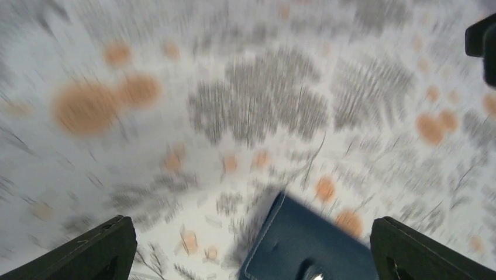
<question>Is the card holder at [303, 250] left or right of the gripper, and by how much? Roughly is fine.</question>
<answer>Right 39 mm</answer>
<question>Would a 40 mm advance of the TCP along its approach vector fall short of the card holder at [303, 250]? Yes or no?</question>
<answer>Yes</answer>
<question>Please tell me how far I should go up or down in the end effector's frame to center on the card holder at [303, 250]. Roughly is fine.</question>
<answer>Down 89 mm</answer>
